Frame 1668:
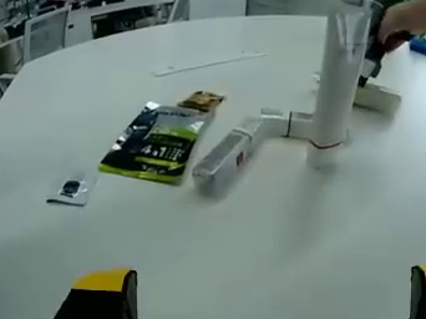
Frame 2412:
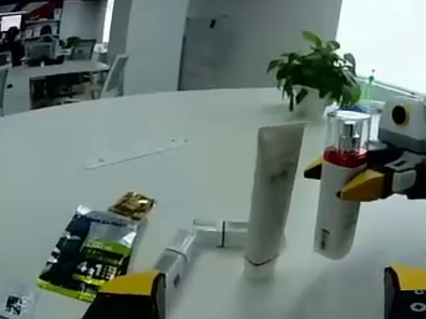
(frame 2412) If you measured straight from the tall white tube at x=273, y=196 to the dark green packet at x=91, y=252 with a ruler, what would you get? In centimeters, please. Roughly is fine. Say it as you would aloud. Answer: Twenty-four centimetres.
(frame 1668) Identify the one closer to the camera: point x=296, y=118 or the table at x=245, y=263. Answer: The table at x=245, y=263.
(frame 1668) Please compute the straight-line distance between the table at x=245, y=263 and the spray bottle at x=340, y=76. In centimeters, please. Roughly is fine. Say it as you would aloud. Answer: Nineteen centimetres.
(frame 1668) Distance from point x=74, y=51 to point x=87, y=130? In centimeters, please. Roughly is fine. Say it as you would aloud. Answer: Sixty-three centimetres.
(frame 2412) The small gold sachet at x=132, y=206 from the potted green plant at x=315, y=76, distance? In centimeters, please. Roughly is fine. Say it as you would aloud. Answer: Eighty-four centimetres.
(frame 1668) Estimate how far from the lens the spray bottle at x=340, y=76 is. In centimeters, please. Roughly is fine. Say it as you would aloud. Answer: Twenty-two centimetres.
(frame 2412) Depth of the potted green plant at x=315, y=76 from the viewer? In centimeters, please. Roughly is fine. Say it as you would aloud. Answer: Ninety-three centimetres.
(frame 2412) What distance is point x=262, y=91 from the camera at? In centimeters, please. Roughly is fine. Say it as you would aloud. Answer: One hundred fifty-two centimetres.
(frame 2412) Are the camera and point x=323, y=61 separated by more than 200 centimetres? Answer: No.
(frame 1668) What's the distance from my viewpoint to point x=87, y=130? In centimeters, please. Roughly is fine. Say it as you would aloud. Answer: Thirty-nine centimetres.
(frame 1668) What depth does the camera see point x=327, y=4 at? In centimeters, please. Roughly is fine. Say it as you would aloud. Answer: Two hundred thirty-nine centimetres.
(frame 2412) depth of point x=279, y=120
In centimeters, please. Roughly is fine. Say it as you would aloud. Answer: Ninety-four centimetres.
